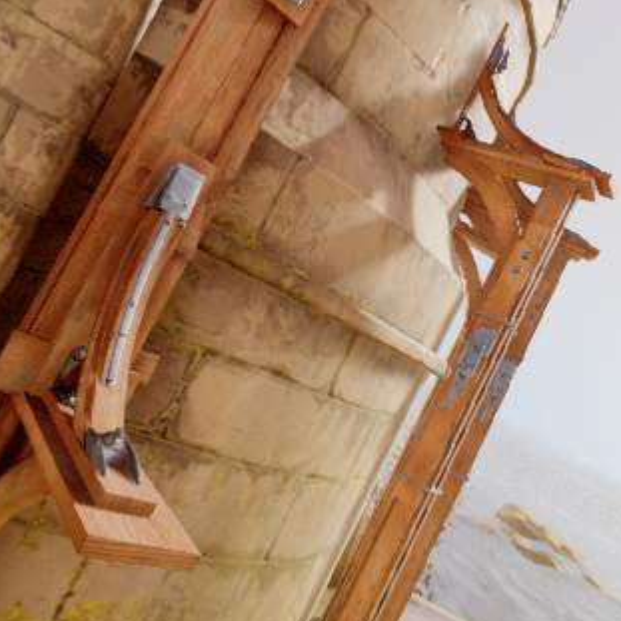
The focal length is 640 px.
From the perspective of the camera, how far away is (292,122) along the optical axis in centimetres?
376

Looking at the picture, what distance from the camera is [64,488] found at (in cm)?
209

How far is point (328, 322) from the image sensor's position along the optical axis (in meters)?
4.09

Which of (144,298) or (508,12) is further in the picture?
(508,12)

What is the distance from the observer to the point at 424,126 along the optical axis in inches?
184

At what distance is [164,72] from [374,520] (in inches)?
226

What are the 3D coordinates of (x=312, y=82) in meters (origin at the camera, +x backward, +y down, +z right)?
(-4.05, -1.47, 0.03)

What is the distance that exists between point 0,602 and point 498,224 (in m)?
3.79

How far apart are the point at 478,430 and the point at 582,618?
2355 centimetres

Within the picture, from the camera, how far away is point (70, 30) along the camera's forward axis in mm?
3006

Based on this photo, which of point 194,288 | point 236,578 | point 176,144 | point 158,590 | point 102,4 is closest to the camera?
point 176,144

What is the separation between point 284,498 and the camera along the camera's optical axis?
4.33 metres

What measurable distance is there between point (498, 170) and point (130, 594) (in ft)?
12.4

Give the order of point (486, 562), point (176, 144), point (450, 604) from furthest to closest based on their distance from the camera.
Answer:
1. point (486, 562)
2. point (450, 604)
3. point (176, 144)

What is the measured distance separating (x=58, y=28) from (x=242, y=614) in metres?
3.69

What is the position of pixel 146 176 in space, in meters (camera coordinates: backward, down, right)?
(-2.84, -0.59, -0.69)

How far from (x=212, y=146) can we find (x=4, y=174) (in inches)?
35.7

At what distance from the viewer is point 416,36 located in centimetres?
436

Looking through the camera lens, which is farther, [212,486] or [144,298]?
[212,486]

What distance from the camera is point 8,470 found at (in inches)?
117

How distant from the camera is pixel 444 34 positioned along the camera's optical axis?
4496 millimetres

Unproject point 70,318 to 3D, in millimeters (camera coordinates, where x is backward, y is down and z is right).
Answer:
(-2813, 24, -986)

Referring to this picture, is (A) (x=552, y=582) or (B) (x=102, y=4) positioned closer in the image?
(B) (x=102, y=4)
